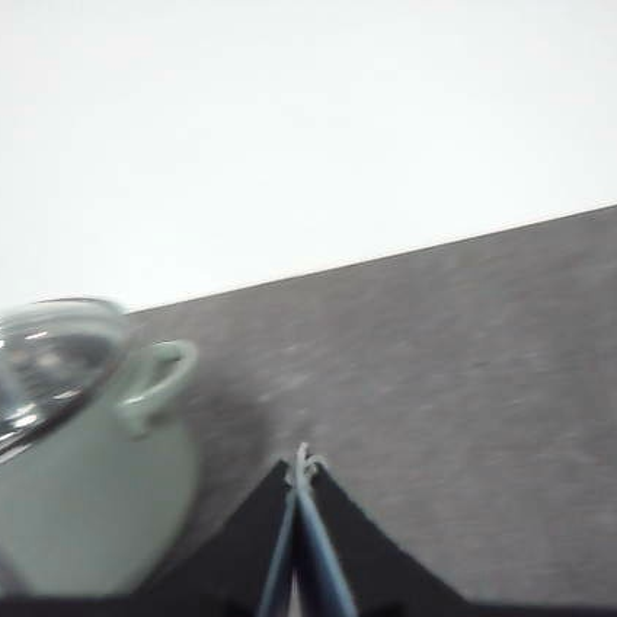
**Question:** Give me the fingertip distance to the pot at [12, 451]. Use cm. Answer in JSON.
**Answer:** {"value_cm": 23.9}

